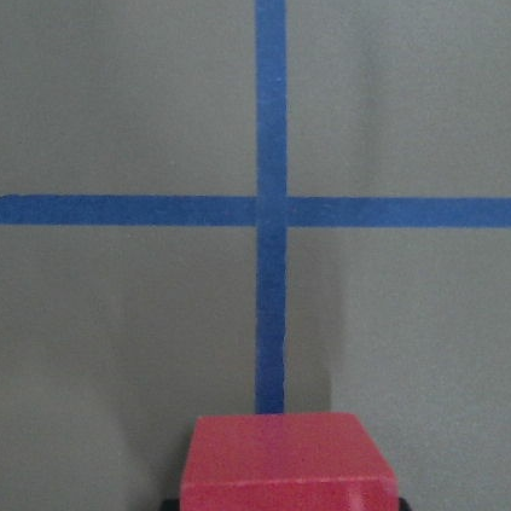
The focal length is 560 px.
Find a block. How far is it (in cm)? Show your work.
Position in the image: (318, 462)
Endpoints: (187, 462), (385, 462)
Span in pixels = 385 - 187 = 198 px
Real span ~ 5.0 cm
Depth = focal length * real span / span in pixels = 560 * 5.0 / 198 = 14.1 cm
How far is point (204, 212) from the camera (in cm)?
18.7
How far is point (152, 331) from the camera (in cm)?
18.9
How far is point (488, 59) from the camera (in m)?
0.185
